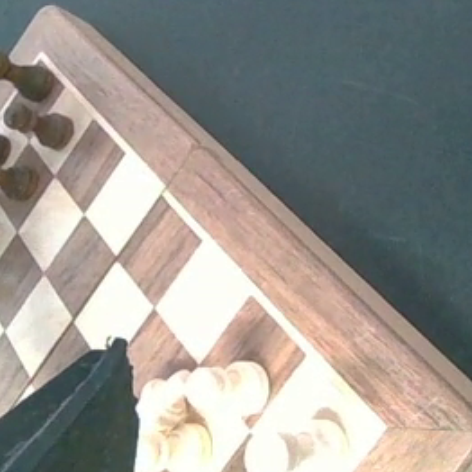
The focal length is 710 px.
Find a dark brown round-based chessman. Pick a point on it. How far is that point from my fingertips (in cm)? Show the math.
Where the fingertips would meet: at (326, 386), depth ~ 9.6 cm
Dark brown round-based chessman: at (51, 128), depth ~ 30.1 cm
Forward = object depth - fingertip depth = 30.1 - 9.6 = 20.5 cm
Right of the fingertips ~ -11.2 cm
Down from the fingertips ~ -3.8 cm
Straight-line distance = sqrt(forward**2 + right**2 + down**2) = sqrt(20.5**2 + (-11.2)**2 + (-3.8)**2) = 23.7 cm
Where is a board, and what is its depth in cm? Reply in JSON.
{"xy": [146, 242], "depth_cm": 26.5}
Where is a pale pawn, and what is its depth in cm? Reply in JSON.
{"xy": [274, 454], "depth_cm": 17.9}
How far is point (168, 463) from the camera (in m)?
0.225
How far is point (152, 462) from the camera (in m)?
0.220
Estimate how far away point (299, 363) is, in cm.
21.7
